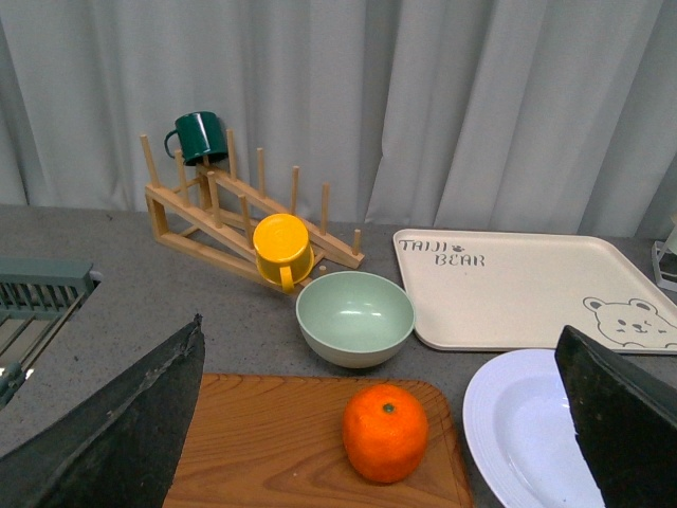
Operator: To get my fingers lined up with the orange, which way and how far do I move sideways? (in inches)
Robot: 1.1 inches right
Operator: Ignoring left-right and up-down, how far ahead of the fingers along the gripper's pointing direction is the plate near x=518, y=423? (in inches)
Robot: 8.1 inches
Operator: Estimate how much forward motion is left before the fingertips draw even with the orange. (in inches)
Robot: 6.0 inches
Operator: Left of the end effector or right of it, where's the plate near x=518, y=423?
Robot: right
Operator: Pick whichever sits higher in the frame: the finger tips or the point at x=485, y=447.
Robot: the finger tips
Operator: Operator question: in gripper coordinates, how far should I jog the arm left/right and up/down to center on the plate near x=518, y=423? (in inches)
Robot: 6.8 inches right, 11.4 inches down
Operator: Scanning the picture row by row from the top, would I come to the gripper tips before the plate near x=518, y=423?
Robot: yes
